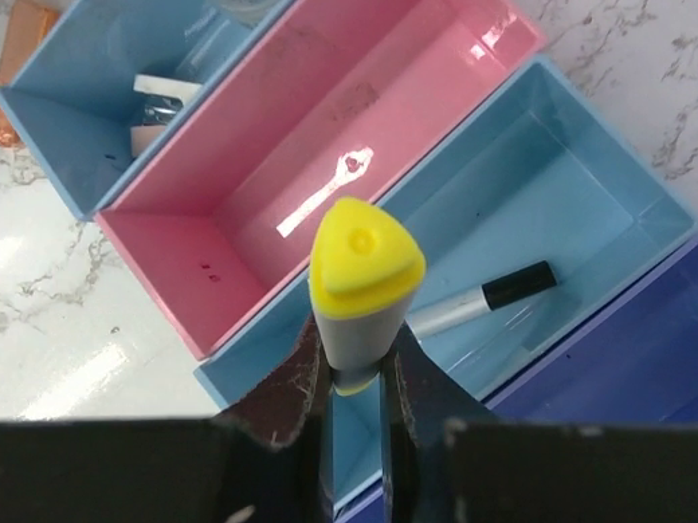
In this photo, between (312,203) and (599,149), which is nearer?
(599,149)

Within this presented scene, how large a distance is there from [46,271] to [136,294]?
65 millimetres

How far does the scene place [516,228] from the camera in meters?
0.23

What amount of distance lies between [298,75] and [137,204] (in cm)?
8.7

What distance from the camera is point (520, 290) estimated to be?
0.23 m

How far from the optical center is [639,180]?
0.17 meters

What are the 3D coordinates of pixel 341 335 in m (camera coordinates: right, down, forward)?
(-0.001, 0.013, 0.090)

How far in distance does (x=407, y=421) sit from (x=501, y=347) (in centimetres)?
16.4

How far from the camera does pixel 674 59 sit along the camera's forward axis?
8.36 inches

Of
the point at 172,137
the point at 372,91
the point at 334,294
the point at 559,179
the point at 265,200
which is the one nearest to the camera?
the point at 334,294

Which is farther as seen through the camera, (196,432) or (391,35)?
(391,35)

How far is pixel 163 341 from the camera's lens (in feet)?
0.97

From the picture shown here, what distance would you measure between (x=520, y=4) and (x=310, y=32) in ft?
0.33

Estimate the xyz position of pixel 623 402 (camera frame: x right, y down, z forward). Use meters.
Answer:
(0.120, 0.062, 0.225)

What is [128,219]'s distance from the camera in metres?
0.22

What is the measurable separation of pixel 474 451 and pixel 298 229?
0.766 feet

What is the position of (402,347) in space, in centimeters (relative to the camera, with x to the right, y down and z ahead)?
(1.1, 1.8, 11.2)

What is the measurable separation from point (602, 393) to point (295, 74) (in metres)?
0.19

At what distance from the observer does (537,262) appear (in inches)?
9.05

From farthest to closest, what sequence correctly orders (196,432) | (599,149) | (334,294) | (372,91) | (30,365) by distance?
1. (30,365)
2. (372,91)
3. (599,149)
4. (334,294)
5. (196,432)

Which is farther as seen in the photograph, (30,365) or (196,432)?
(30,365)

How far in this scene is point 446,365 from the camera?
244 millimetres

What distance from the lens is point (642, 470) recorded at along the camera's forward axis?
0.104ft
